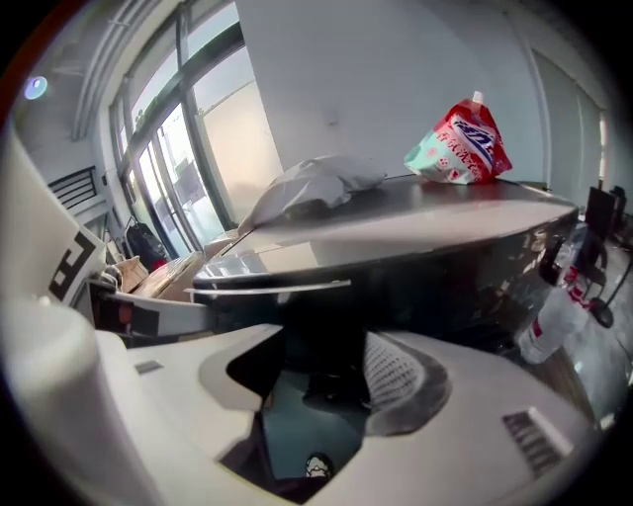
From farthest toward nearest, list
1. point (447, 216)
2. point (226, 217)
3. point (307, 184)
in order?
point (226, 217)
point (307, 184)
point (447, 216)

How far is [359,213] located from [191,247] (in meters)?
2.388

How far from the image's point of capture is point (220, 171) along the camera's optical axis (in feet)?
4.050

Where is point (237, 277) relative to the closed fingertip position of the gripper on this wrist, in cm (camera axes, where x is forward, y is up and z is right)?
(2.1, 2.9, -7.1)

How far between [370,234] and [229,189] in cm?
167.3

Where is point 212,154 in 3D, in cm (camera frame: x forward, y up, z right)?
(115.2, 98.1, -111.4)

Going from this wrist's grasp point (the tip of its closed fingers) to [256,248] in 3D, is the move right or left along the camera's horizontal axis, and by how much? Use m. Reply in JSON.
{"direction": "left", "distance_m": 0.066}

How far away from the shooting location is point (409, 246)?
3.68 inches

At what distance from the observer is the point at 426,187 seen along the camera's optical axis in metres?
0.236

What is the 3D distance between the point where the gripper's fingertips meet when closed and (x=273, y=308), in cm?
3.3

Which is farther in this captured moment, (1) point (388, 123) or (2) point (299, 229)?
(1) point (388, 123)

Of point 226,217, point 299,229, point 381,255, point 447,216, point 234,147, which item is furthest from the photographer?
point 226,217

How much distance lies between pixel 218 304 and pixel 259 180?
1.418 metres

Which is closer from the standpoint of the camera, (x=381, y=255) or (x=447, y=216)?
(x=381, y=255)

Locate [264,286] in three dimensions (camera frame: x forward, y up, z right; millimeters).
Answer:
(118, -29, -48)

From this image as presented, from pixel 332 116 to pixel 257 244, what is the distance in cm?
93.0

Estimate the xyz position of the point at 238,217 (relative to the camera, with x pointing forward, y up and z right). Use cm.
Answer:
(147.4, 36.1, -90.0)

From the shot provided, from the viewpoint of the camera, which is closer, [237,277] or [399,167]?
[237,277]

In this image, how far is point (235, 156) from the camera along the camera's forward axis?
1151 mm

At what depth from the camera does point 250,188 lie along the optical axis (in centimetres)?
129.6

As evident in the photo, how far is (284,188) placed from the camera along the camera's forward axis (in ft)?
0.817

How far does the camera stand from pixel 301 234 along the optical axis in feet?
0.584

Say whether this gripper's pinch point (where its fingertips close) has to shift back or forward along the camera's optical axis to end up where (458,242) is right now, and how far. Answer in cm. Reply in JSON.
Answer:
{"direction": "back", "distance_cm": 2.7}

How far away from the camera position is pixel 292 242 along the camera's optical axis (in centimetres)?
16.2

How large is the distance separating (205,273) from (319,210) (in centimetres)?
19.5

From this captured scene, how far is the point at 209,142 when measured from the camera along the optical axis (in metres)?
1.090

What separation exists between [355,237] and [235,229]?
1.526 meters
